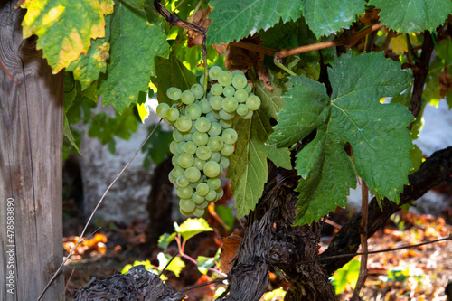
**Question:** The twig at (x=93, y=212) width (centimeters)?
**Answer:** 0.2 cm

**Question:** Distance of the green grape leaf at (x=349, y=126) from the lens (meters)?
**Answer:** 0.655 m

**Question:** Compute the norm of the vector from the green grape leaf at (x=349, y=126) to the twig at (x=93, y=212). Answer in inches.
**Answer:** 10.9 in

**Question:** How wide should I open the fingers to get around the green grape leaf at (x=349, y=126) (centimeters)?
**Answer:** 18.3 cm

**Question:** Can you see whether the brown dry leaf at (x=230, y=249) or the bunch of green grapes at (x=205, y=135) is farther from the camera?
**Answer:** The brown dry leaf

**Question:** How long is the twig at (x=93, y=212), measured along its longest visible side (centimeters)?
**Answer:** 21.1 cm

